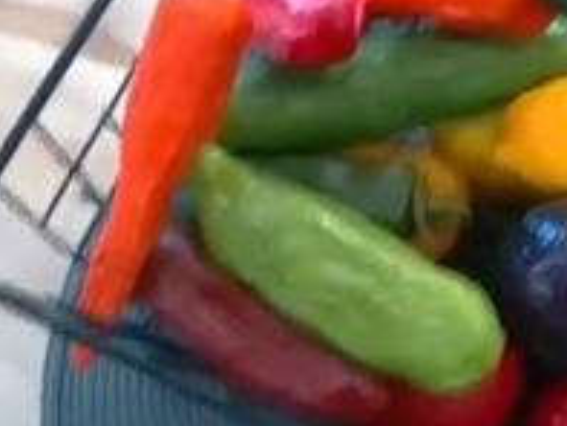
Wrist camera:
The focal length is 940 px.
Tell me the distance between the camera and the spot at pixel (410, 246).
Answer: 13.9 inches
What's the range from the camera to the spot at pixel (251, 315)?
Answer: 13.1 inches
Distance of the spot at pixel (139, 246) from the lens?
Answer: 13.3 inches
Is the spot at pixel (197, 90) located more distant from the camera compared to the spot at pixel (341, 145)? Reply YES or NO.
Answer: NO
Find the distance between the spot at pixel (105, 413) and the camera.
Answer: 16.7 inches
